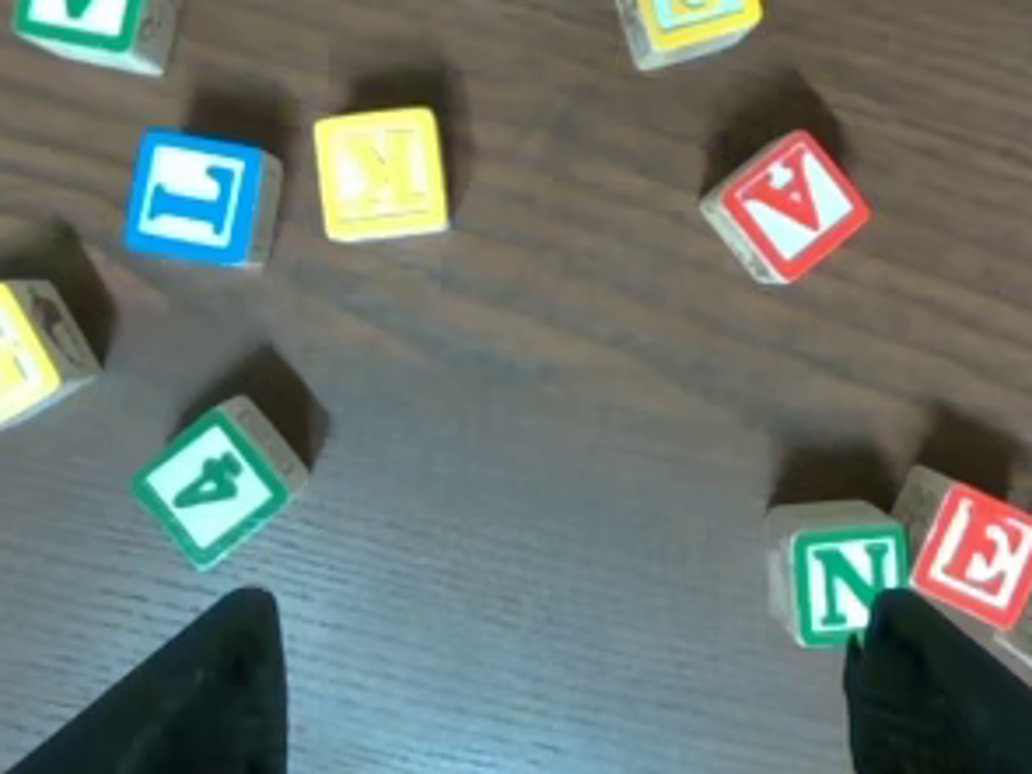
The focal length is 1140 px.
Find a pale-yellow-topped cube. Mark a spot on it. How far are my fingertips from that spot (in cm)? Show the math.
Where the fingertips would meet: at (549, 655), depth: about 9.5 cm
Pale-yellow-topped cube: at (386, 201), depth: about 28.3 cm
Forward = object depth - fingertip depth = 28.3 - 9.5 = 18.8 cm
Right of the fingertips: about -4.2 cm
Down from the fingertips: about -4.6 cm
Straight-line distance = sqrt(forward^2 + right^2 + down^2) = sqrt(18.8^2 + (-4.2)^2 + (-4.6)^2) = 19.8 cm
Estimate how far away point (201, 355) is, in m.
0.310
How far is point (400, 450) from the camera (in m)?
0.312
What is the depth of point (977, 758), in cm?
6.8
